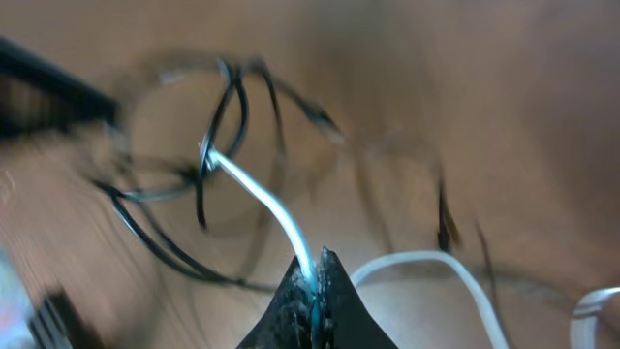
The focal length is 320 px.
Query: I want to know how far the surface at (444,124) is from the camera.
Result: 337 mm
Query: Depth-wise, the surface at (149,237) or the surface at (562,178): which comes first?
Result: The surface at (562,178)
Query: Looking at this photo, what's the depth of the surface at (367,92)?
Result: 389 mm
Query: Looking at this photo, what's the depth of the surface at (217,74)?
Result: 518 mm
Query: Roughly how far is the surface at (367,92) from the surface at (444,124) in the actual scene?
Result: 101 mm
